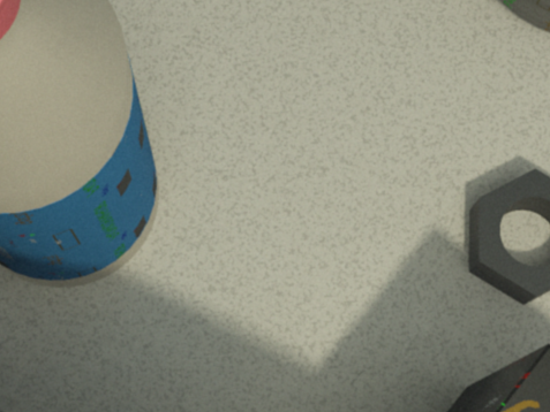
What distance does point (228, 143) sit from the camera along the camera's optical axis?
18.26 inches

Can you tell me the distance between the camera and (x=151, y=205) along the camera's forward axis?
1.433 feet

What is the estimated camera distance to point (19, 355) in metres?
0.444

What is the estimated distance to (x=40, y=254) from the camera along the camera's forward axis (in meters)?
0.392

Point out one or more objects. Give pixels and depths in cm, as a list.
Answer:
- bottle (7,96): 29.6 cm

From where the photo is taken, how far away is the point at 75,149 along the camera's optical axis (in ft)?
1.042

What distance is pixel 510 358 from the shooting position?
0.449m

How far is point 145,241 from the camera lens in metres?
0.455

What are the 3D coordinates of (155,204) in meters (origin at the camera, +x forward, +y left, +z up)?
(0.446, 0.041, 0.001)

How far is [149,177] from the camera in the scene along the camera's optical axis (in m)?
0.414
